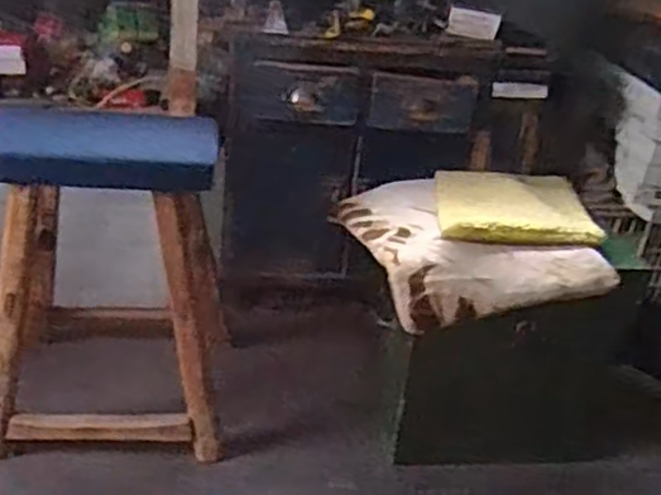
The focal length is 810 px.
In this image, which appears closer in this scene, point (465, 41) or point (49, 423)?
point (49, 423)

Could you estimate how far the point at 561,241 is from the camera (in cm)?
111.5

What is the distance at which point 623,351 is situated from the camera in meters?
1.193

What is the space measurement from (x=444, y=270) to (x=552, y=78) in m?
0.517

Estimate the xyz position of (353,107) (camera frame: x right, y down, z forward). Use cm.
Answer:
(3.8, -23.7, 138.3)

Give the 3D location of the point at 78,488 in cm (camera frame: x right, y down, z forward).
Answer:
(-35.8, 34.3, 114.3)

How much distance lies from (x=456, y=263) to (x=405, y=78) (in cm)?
42.8

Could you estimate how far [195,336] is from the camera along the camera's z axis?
1.156 metres

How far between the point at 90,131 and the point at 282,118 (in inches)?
13.97

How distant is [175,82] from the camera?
1.326 metres

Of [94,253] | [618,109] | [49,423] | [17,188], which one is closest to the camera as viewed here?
[17,188]

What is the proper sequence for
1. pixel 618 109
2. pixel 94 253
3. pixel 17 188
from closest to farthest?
pixel 17 188 → pixel 94 253 → pixel 618 109

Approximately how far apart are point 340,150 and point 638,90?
1.715 ft

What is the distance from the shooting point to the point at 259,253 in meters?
1.470

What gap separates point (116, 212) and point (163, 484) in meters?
0.440

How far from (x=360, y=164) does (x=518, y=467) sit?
0.568 meters

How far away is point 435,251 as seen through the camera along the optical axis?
43.24 inches

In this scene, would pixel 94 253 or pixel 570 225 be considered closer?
pixel 570 225

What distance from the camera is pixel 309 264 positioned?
4.893 feet

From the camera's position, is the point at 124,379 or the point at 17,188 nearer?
the point at 17,188

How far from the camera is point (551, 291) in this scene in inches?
42.57

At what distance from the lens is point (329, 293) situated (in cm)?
150.9

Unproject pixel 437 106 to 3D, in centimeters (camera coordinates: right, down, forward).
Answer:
(18.3, -24.0, 139.6)
